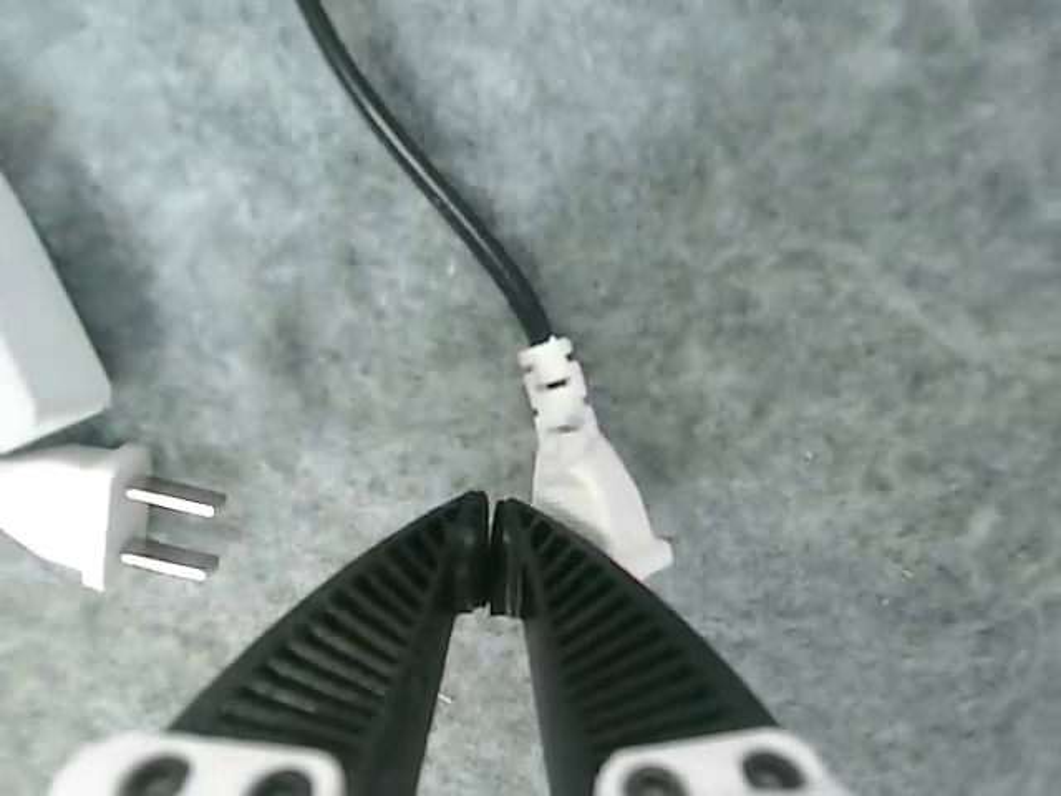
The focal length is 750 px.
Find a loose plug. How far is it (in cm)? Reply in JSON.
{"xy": [77, 506], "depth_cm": 12.0}
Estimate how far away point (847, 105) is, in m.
0.11
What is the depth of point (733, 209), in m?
0.12
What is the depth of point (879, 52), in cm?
10.8
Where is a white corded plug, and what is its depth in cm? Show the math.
Pixel: (584, 473)
Edge pixels: (533, 490), (614, 449)
Span in pixels = sqrt((614 - 533)^2 + (490 - 449)^2) = 91 px
True span ≈ 1.5 cm
Distance = focal length * true span / span in pixels = 750 * 1.5 / 91 = 12.4 cm
